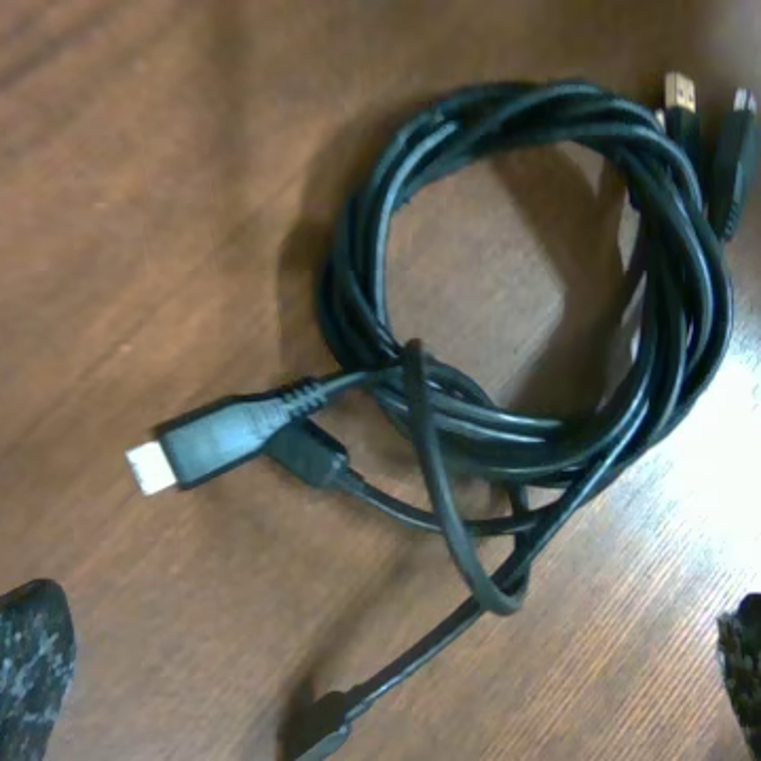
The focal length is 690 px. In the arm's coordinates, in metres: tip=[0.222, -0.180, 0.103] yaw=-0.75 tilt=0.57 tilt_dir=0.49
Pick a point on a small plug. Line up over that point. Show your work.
Small plug: pixel (738, 155)
Where the gripper would land: (332, 520)
Offset right in the image ≈ 0.131 m
Offset up in the image ≈ 0.119 m
Image right, in the arm's axes = (cos(yaw), sin(yaw)) = (cos(-0.75), sin(-0.75)) = (0.732, -0.682)
Image up, in the arm's axes = (-sin(yaw), cos(yaw)) = (0.682, 0.732)
Move = offset right × image right + offset up × image up = 0.131 × (0.732, -0.682) + 0.119 × (0.682, 0.732) = (0.177, -0.002) m
New position = tip + move = (0.222, -0.180) + (0.177, -0.002) = (0.399, -0.182) m
Length of the move = √(0.177² + (-0.002)²) = 0.177 m
Lined up before the move (within 0.02 m)? 0.177 ≥ 0.02, so no
